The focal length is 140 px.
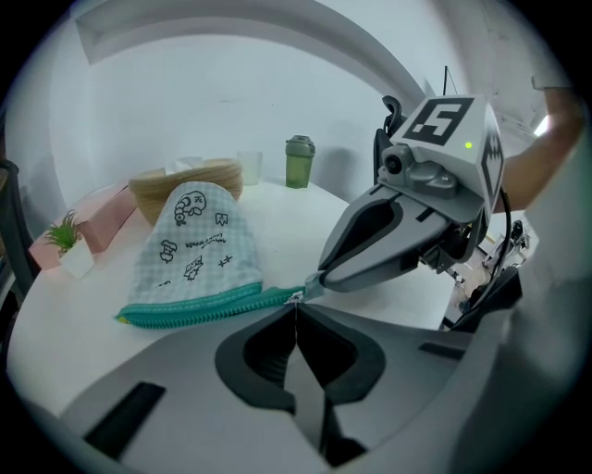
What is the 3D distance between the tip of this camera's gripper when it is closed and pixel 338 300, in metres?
0.04

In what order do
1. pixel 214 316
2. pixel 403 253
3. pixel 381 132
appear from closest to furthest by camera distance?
pixel 403 253 → pixel 214 316 → pixel 381 132

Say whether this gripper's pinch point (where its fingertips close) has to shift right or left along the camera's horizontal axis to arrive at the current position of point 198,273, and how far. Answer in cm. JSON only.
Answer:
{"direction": "left", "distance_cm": 10.1}

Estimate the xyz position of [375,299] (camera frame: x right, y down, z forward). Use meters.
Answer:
(0.090, 0.072, 0.136)

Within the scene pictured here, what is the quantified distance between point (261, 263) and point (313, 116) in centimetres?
66.1

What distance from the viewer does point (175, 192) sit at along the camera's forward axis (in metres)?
0.15

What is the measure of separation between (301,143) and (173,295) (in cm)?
41.2

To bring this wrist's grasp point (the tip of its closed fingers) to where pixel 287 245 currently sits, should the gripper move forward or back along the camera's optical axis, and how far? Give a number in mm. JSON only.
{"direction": "forward", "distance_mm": 84}

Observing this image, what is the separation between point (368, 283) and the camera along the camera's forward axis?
98mm

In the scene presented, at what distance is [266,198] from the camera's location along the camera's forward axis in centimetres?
33.3

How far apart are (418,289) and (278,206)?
0.29 meters

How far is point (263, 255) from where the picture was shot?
17.3cm

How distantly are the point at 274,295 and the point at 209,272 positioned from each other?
0.07m

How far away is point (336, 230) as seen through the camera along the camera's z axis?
5.36 inches

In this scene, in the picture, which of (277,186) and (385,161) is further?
(277,186)

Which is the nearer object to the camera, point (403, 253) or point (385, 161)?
point (403, 253)

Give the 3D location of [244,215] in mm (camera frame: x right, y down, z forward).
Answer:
(-95, -38, 253)

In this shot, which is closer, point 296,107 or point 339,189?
point 296,107

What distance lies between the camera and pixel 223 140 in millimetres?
426

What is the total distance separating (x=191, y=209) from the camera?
0.468 feet

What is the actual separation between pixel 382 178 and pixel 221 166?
0.760ft

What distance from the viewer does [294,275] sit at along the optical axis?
0.501ft

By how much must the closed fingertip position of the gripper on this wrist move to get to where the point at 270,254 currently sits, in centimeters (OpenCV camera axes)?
(-3.9, -2.9, 6.7)

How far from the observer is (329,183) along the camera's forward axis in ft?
2.44

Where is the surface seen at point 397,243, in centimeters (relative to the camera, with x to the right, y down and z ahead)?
(6.8, 0.5, 8.1)

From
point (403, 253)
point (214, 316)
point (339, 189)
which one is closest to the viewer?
point (403, 253)

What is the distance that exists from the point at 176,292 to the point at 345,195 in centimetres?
92.0
